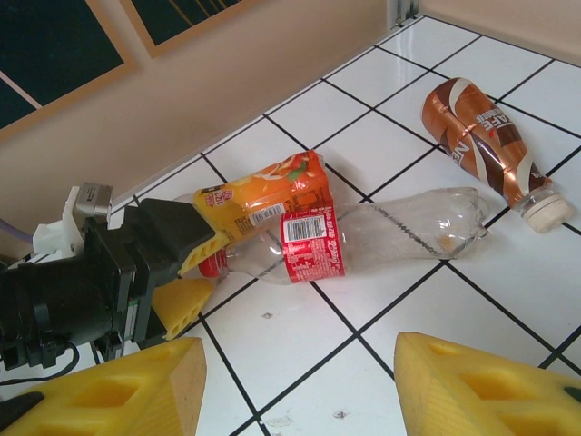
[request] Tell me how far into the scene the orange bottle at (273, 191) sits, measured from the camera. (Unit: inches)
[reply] The orange bottle at (273, 191) appears at a camera distance of 12.7 in.
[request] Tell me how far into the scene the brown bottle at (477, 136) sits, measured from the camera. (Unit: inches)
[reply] The brown bottle at (477, 136) appears at a camera distance of 12.6 in.
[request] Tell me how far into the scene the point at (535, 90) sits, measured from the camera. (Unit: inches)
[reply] The point at (535, 90) appears at a camera distance of 15.9 in.
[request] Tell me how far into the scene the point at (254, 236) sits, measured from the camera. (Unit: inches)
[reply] The point at (254, 236) appears at a camera distance of 12.9 in.
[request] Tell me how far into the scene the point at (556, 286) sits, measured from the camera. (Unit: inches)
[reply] The point at (556, 286) appears at a camera distance of 11.0 in.
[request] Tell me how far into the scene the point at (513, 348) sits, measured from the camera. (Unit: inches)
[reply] The point at (513, 348) appears at a camera distance of 10.3 in.
